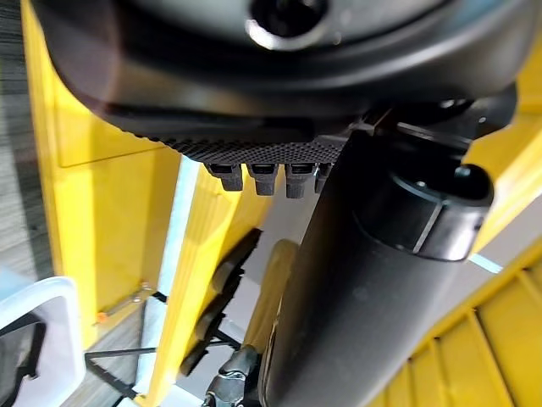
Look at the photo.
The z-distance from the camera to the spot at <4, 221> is 73.7 cm.
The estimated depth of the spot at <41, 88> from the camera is 51.1 cm.
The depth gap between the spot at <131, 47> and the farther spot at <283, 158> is 5.3 cm.
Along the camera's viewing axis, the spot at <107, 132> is 66.1 cm out.
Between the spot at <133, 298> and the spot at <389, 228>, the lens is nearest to the spot at <389, 228>.
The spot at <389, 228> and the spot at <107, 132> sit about 80.4 cm from each other.
